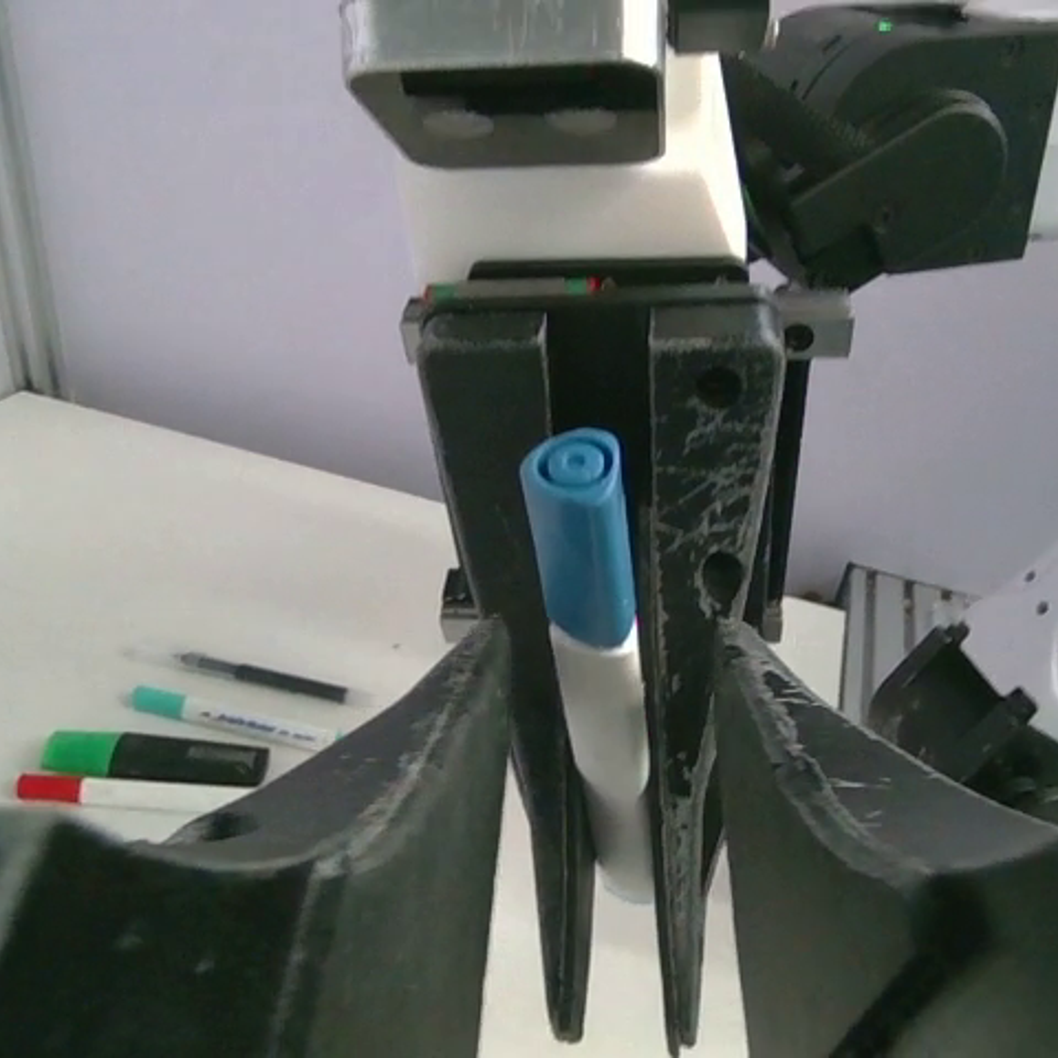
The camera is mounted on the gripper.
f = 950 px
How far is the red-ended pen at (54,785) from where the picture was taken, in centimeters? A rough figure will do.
The camera is separated from the red-ended pen at (54,785) by 45 cm.
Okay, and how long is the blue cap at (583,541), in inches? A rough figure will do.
The longest side of the blue cap at (583,541) is approximately 1 in.
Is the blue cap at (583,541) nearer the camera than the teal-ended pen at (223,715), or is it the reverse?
Between the blue cap at (583,541) and the teal-ended pen at (223,715), the one closer to the camera is the blue cap.
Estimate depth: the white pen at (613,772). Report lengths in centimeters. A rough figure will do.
Seen from the camera, the white pen at (613,772) lies at a depth of 15 cm.
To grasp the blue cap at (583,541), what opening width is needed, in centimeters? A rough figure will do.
Side to side, the width of the blue cap at (583,541) is about 1 cm.
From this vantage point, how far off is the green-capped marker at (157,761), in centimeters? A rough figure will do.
The green-capped marker at (157,761) lies at roughly 47 cm from the camera.
